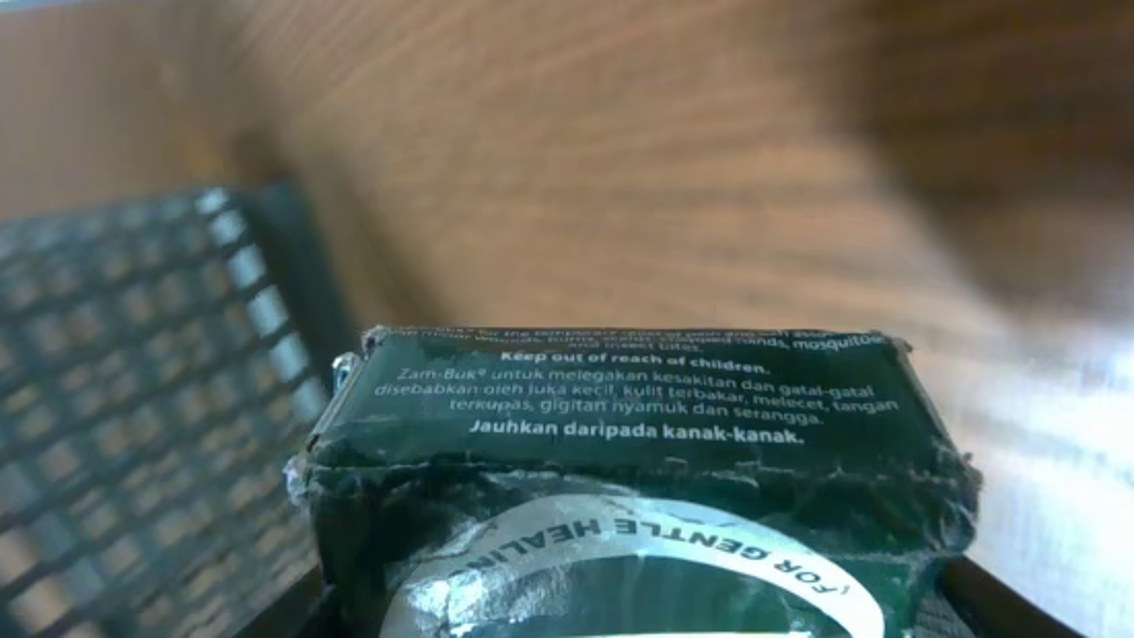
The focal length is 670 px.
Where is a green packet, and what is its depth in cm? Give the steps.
Location: (651, 511)
Edge pixels: (311, 511), (976, 509)
Size in pixels = sqrt((976 - 311)^2 + (511 - 509)^2) = 665 px
Actual size ≈ 6.3 cm
Depth = focal length * actual size / size in pixels = 670 * 6.3 / 665 = 6.3 cm
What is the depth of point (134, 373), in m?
0.407
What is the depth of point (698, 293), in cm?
17.9
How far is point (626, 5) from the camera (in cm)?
15.5
